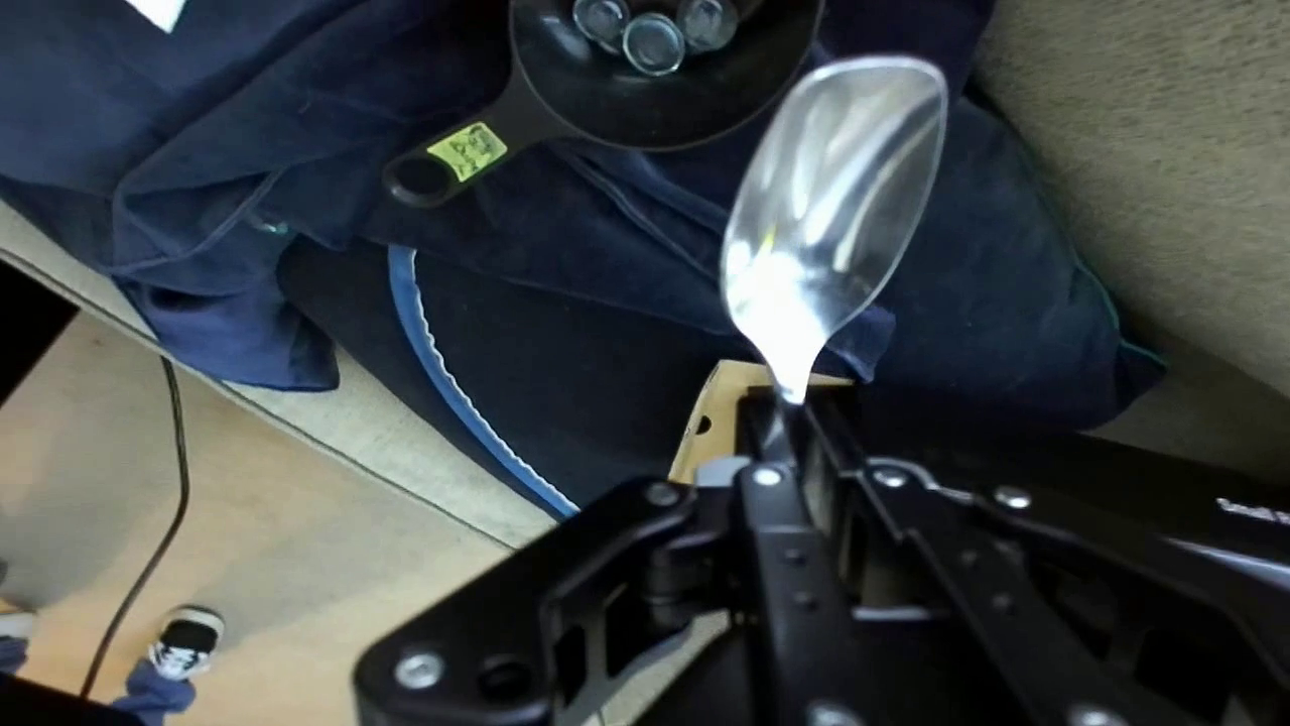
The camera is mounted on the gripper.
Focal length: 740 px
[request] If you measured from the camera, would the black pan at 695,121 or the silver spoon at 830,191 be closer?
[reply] silver spoon
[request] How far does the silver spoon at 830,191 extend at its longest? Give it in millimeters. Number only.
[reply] 64
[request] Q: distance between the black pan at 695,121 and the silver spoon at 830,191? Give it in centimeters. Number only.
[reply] 10.8
